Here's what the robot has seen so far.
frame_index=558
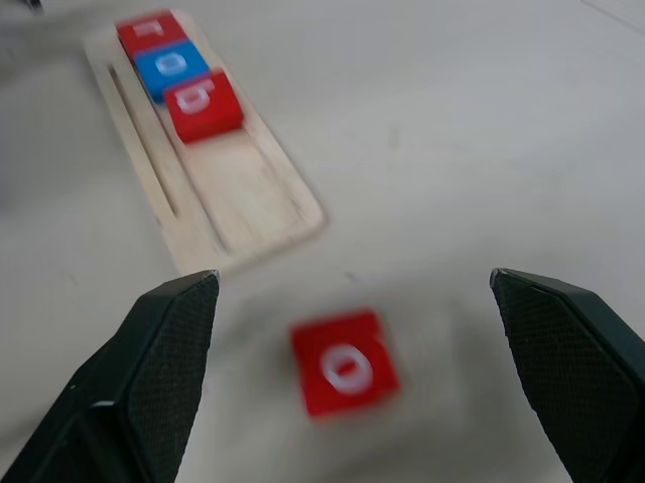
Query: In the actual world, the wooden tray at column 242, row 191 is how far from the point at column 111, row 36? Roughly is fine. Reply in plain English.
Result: That's roughly 14 cm.
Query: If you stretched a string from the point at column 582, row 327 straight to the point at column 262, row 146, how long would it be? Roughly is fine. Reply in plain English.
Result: Just about 15 cm.
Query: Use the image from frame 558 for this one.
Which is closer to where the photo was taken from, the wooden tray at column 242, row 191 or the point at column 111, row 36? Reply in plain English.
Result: The nearer one is the wooden tray at column 242, row 191.
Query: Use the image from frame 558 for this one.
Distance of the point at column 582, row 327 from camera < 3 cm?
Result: Nope
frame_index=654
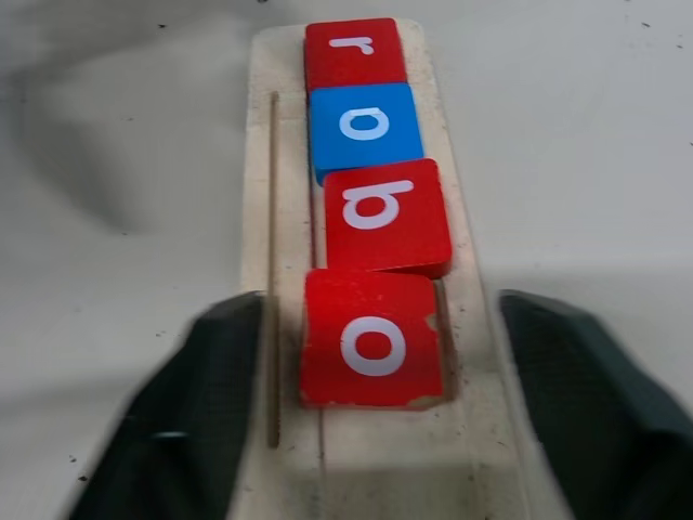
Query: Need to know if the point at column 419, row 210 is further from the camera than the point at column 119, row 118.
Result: Nope
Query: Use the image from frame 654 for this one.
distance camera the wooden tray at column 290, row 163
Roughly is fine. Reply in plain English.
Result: Its depth is about 13 cm.
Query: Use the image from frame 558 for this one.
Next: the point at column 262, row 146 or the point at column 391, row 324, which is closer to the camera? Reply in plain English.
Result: It looks like the point at column 391, row 324 is nearer.
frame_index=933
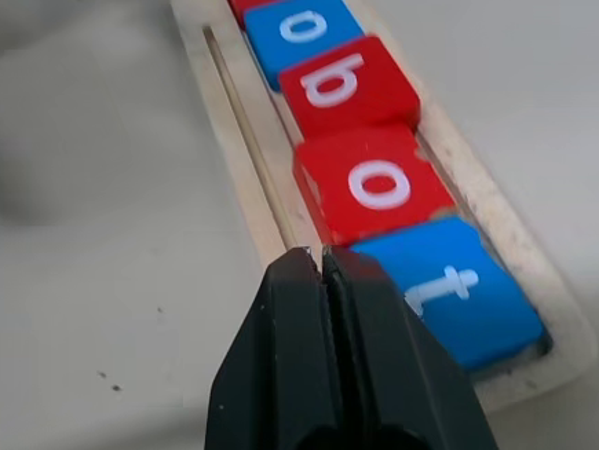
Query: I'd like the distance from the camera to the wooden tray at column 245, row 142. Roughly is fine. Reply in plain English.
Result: Its depth is about 15 cm.
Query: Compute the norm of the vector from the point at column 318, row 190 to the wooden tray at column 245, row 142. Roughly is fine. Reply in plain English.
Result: I get 3 cm.
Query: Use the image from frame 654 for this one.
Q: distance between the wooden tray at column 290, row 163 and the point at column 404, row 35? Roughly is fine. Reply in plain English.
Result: 7 cm or so.
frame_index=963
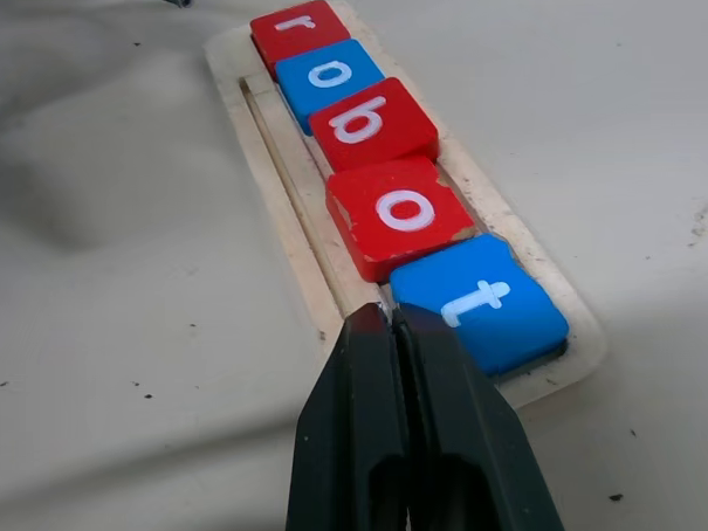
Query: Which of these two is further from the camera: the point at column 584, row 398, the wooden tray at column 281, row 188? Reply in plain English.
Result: My answer is the wooden tray at column 281, row 188.
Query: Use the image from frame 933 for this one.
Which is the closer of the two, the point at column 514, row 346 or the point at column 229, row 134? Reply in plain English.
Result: The point at column 514, row 346 is in front.
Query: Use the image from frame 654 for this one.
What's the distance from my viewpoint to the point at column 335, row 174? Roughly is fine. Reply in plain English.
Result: The point at column 335, row 174 sits about 12 cm away.
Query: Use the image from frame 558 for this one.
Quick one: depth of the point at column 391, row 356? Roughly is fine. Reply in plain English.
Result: Roughly 14 cm from the viewpoint.
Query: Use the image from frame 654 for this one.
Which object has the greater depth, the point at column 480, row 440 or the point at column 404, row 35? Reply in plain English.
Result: The farther one is the point at column 404, row 35.
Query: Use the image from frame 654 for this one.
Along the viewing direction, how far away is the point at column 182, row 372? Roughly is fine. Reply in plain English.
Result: 7 cm or so.
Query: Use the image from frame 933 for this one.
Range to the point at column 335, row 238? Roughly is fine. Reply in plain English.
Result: Roughly 12 cm from the viewpoint.
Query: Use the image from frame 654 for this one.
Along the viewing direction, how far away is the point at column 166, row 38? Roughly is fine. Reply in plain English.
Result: Around 16 cm.
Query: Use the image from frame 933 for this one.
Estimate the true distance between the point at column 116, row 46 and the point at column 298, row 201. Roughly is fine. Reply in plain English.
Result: approx 10 cm
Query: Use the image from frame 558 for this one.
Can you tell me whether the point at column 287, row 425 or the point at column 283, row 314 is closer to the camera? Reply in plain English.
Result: The point at column 287, row 425 is closer.
